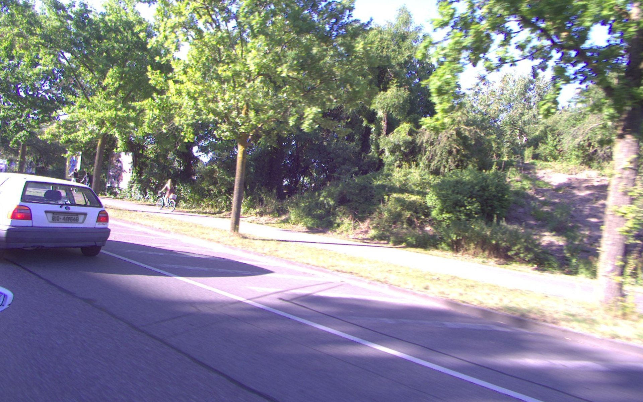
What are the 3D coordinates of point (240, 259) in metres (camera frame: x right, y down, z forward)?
(-2.14, 1.23, 8.63)

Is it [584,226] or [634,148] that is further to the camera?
[584,226]

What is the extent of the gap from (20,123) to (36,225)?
66.3 ft

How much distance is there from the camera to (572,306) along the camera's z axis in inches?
266

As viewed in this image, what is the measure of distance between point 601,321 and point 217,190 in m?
18.5

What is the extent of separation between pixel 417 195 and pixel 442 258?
5.47m

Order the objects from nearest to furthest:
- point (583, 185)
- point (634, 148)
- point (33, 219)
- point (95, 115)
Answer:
point (33, 219) < point (634, 148) < point (95, 115) < point (583, 185)

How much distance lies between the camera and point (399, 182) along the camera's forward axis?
18.1m

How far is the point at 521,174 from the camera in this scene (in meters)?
18.5

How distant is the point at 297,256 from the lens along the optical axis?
30.5 feet

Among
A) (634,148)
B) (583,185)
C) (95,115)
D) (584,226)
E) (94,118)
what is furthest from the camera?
(583,185)

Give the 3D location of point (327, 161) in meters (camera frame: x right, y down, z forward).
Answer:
(0.26, -3.12, 22.15)

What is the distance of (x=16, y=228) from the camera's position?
4.88 metres

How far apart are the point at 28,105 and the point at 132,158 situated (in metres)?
7.57

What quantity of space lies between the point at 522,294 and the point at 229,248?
752 cm

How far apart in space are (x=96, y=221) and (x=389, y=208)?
12.0 metres

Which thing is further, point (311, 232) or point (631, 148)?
point (311, 232)

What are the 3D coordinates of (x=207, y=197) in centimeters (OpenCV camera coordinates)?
(-786, -84, 2248)

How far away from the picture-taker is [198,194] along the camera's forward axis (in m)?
21.4

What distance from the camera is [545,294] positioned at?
7.81m

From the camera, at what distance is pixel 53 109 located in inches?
818

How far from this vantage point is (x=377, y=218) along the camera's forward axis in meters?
16.2
